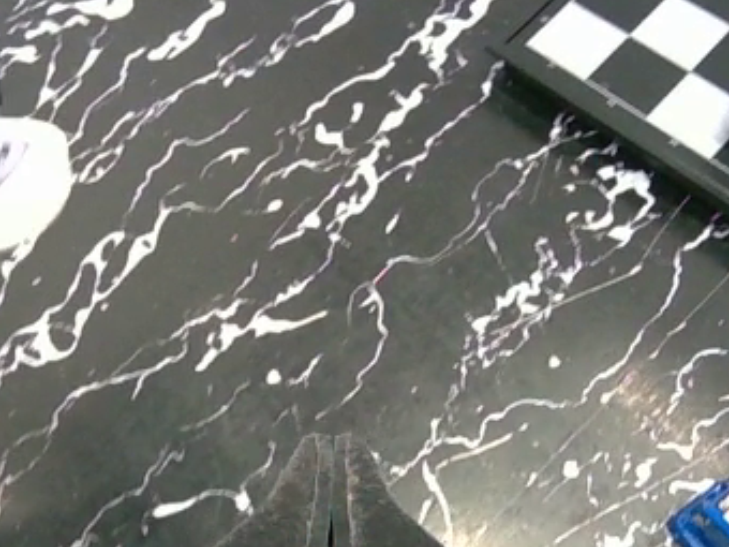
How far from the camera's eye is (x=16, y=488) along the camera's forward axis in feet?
1.194

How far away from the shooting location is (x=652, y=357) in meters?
0.374

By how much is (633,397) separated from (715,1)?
211 mm

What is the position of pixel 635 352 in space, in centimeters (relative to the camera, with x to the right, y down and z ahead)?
(12.0, 3.6, 37.5)

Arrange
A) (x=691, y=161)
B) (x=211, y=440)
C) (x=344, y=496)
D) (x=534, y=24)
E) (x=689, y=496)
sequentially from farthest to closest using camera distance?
(x=534, y=24) > (x=691, y=161) > (x=211, y=440) > (x=689, y=496) > (x=344, y=496)

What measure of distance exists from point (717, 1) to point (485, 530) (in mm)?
289

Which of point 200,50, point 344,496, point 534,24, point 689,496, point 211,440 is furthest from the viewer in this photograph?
point 200,50

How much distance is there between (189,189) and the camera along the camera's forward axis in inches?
16.94

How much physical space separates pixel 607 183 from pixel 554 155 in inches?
1.17

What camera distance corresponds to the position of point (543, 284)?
39.4 centimetres

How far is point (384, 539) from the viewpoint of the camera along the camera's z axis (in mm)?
94

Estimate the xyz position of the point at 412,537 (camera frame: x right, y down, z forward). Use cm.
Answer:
(0.6, 3.0, 9.5)

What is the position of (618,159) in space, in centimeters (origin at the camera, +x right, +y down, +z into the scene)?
(12.5, -5.5, 42.2)

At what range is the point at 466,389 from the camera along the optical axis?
1.223 ft

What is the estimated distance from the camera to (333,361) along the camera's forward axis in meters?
0.383

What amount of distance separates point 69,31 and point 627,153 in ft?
1.028

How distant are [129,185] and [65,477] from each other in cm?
15.3

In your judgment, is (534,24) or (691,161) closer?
(691,161)

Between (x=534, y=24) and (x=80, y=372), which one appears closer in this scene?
(x=80, y=372)

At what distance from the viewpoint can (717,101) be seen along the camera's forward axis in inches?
16.10

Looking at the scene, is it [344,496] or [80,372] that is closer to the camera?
[344,496]

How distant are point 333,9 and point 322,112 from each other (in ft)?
0.230

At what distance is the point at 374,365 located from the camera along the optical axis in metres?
0.380
